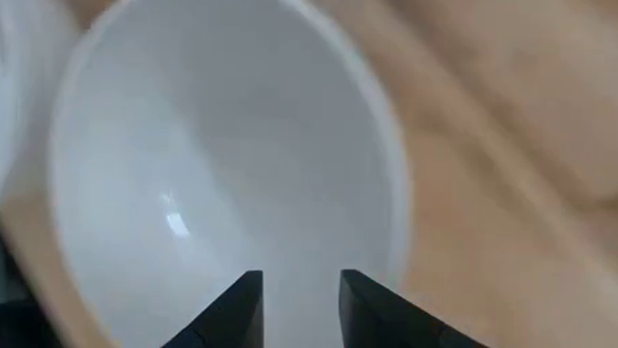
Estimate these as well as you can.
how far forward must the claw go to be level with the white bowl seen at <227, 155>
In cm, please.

About 12.7 cm.

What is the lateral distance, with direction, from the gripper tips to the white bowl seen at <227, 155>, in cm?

Left: 3.0 cm.

